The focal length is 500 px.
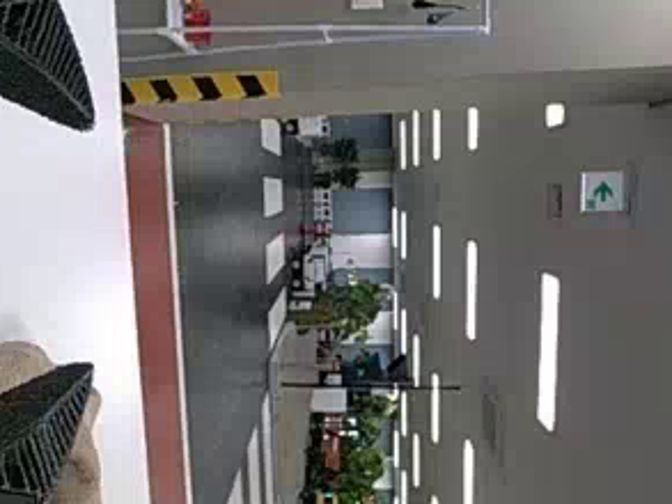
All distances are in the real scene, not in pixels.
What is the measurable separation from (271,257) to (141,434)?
6.595 meters

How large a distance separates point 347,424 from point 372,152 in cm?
654.4

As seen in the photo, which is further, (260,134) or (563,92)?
(260,134)

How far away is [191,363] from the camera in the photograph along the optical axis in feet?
11.192

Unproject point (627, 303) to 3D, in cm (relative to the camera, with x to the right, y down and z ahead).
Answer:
(168.3, 29.9, 306.0)

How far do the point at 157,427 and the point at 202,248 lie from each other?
1451 mm

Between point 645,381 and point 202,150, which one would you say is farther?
point 202,150

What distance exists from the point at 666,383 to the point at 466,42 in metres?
2.051

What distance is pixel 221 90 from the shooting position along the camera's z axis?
2.027 m

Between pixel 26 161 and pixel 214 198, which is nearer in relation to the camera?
pixel 26 161

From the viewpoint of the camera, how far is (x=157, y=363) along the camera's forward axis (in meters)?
2.752

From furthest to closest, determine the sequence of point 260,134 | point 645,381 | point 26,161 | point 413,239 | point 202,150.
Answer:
point 413,239 → point 260,134 → point 202,150 → point 645,381 → point 26,161

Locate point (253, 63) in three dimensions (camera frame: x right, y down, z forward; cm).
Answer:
(-34.0, -77.2, 198.6)

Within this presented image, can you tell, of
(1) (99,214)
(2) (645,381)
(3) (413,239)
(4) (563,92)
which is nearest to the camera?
(1) (99,214)

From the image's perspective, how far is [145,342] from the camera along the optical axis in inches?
102.60

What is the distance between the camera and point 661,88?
234.8cm

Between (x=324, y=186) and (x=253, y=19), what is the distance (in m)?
9.157

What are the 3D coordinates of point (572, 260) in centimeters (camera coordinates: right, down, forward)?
(168.4, 5.6, 374.5)

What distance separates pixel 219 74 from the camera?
1.991m

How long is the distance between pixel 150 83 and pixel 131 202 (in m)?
0.688

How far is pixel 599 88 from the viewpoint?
2.318m

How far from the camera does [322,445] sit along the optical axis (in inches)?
448.48

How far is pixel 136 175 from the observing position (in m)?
2.494
